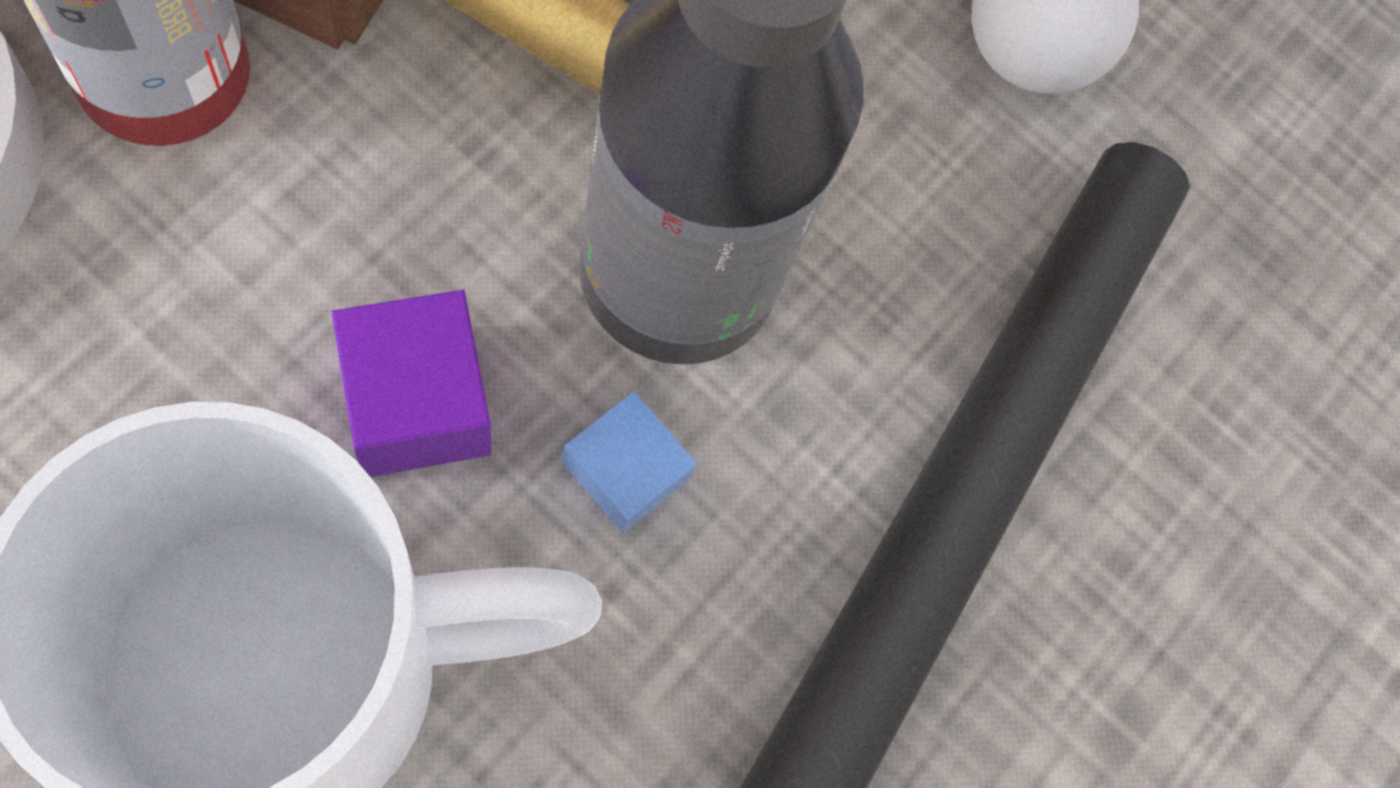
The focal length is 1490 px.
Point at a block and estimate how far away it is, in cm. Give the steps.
Position in the image: (412, 383)
Opposite edges: (399, 300), (427, 466)
Apparent size = √((427 − 399)² + (466 − 300)²) = 168 px
True size ≈ 4.0 cm
Distance = focal length × true size / apparent size = 1490 × 4.0 / 168 = 35.5 cm
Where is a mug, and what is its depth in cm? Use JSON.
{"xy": [234, 610], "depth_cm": 34.3}
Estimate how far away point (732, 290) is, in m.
0.335
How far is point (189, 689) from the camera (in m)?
0.336
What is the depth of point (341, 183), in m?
0.384
